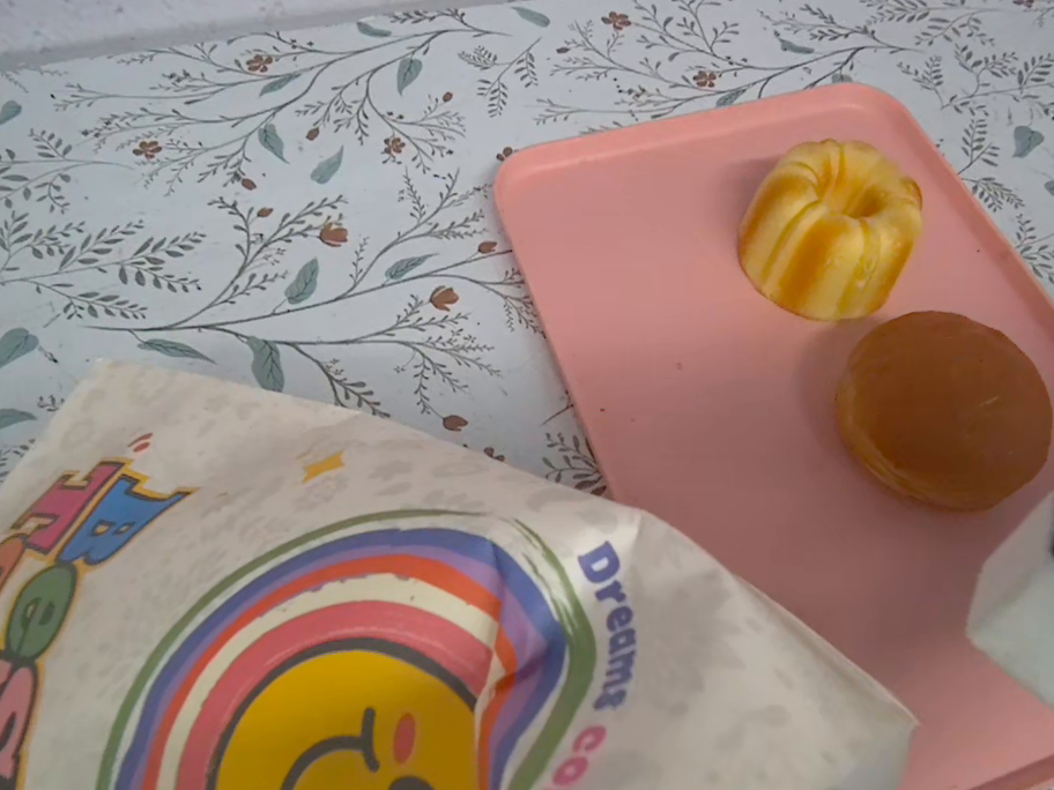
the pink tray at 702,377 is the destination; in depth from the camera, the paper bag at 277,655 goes farther
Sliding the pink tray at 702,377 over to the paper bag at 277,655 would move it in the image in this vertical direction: down.
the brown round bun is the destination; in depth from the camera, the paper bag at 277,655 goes farther
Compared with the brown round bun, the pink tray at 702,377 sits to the left in the photo.
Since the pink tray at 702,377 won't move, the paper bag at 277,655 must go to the right in the image to meet it.
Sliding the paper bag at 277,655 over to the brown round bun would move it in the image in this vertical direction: up.
